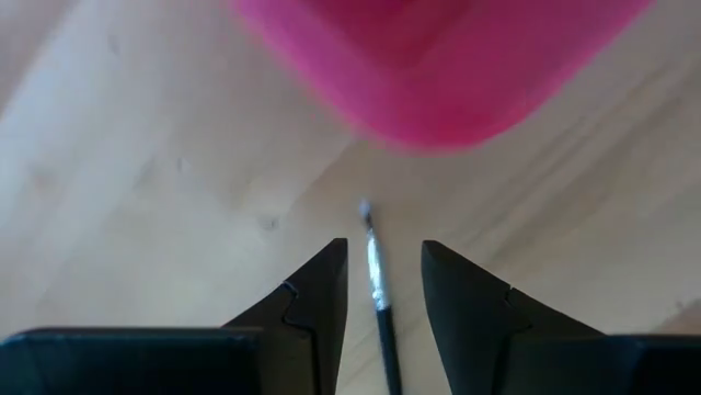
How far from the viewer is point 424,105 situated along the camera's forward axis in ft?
0.377

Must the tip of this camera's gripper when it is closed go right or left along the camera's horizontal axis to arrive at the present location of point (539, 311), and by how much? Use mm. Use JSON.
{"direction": "right", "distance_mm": 24}

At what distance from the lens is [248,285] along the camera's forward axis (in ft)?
0.438

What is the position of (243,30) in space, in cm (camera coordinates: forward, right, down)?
(10.8, -3.3, -5.2)

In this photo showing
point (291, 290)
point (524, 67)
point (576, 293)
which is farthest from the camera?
point (576, 293)

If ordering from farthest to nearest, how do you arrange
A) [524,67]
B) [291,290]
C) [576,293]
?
[576,293], [524,67], [291,290]

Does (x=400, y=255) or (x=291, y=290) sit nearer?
(x=291, y=290)

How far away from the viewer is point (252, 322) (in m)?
0.061

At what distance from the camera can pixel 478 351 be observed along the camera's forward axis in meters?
0.069

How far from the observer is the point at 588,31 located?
0.108 meters

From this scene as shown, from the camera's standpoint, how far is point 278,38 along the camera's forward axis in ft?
0.359

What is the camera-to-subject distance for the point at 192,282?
0.133 meters

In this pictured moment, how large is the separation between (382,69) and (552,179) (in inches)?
2.71

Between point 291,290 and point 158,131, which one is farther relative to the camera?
point 158,131

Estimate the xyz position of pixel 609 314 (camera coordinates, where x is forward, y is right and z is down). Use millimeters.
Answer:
(136, 100, 44)

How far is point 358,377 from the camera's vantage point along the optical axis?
0.477ft

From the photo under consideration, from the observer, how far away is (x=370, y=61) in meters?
0.111

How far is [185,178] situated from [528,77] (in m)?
0.118

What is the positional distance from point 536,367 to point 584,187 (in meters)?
0.093

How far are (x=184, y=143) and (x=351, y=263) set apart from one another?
0.233ft

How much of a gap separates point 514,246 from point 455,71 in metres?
0.065

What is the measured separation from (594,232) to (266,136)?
120mm

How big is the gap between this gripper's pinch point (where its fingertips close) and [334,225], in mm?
26

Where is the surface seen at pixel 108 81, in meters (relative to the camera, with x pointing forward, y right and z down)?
(0.113, -0.078, -0.038)

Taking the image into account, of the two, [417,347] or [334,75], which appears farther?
[417,347]

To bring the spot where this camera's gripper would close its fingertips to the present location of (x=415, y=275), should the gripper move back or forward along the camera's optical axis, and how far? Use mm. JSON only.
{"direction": "forward", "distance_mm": 22}

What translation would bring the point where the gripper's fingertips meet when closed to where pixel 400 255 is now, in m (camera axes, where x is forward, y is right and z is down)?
(0.020, 0.007, 0.001)
